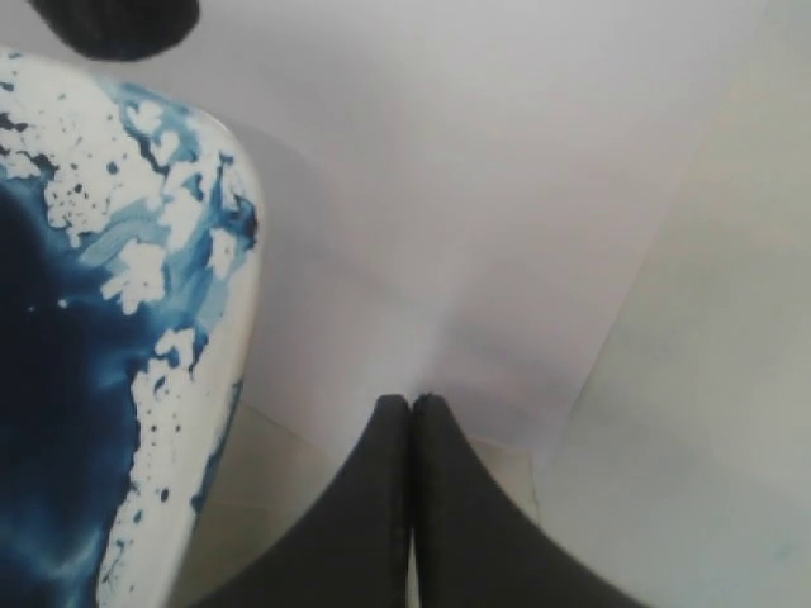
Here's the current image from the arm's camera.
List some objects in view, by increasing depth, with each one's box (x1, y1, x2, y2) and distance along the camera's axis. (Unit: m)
1. white tray with blue paint: [0, 48, 261, 608], 0.133 m
2. white paper sheet: [104, 0, 765, 457], 0.154 m

